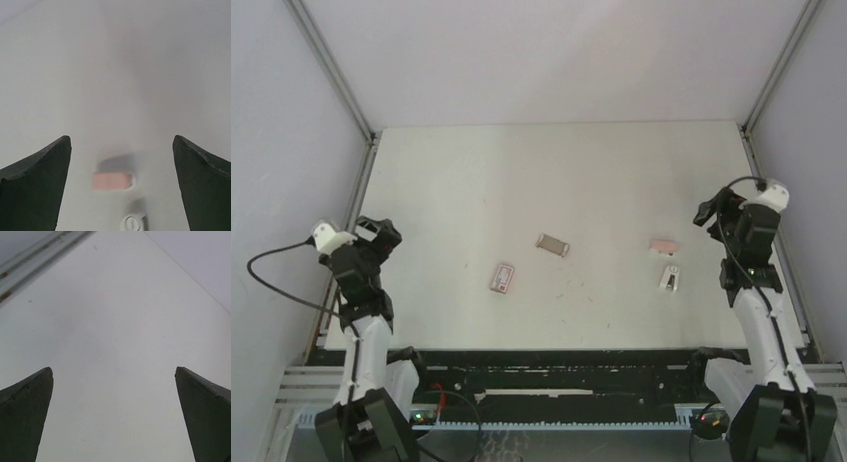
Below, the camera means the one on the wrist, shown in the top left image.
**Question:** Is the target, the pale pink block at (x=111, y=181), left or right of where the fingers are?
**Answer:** left

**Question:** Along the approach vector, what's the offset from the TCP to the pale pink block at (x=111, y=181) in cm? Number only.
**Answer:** 3

